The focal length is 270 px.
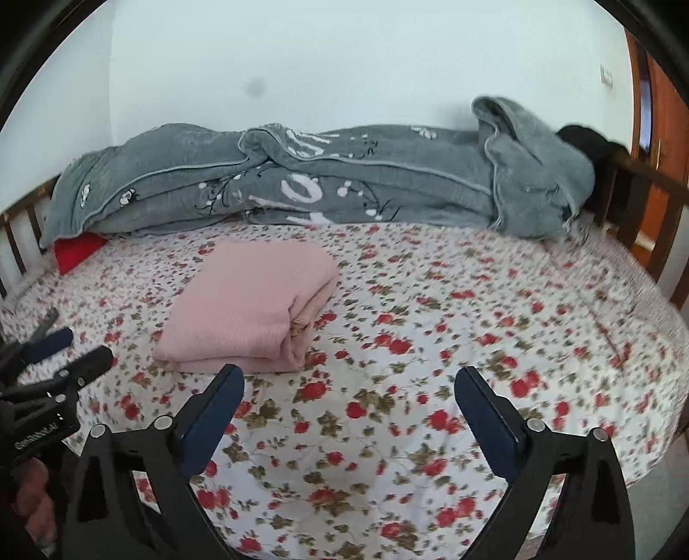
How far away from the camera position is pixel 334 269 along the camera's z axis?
0.367 meters

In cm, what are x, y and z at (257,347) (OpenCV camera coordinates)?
(-8.5, 5.1, 23.1)

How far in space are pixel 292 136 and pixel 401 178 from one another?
1.217 ft

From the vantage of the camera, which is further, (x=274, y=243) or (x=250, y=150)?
(x=250, y=150)

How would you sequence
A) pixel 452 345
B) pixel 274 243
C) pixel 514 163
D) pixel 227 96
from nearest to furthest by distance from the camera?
pixel 452 345 → pixel 274 243 → pixel 514 163 → pixel 227 96

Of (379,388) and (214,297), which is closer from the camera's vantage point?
(379,388)

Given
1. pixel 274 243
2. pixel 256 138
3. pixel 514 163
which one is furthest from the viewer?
pixel 256 138

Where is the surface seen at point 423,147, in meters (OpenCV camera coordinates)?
(0.177, -0.353, 0.559)

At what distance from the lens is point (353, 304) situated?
34.8cm

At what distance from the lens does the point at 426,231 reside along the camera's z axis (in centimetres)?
54.4

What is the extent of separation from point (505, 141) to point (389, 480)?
70.3 centimetres

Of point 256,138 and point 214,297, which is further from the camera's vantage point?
point 256,138

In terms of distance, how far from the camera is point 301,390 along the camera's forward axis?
24.1 centimetres

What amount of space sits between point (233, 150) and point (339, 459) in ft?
2.336

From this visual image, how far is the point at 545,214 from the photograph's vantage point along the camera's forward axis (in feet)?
1.531

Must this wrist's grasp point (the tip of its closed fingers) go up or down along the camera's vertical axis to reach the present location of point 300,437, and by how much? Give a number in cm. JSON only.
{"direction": "down", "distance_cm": 9.1}

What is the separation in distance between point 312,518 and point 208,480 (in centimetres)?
9.9

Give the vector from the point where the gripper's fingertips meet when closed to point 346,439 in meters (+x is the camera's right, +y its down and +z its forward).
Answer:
(-0.005, 0.091, 0.075)

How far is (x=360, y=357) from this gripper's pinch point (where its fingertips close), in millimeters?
142

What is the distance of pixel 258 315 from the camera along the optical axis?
251 millimetres

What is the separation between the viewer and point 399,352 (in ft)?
0.886

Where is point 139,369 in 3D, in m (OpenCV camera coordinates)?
(-0.274, 0.100, 0.252)

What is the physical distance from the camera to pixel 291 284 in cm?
30.2

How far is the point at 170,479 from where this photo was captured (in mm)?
42

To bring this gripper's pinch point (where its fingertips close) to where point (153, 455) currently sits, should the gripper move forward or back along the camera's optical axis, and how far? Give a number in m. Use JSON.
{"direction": "back", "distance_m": 0.081}

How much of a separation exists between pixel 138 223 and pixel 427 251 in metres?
0.781

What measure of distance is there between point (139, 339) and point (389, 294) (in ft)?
1.219
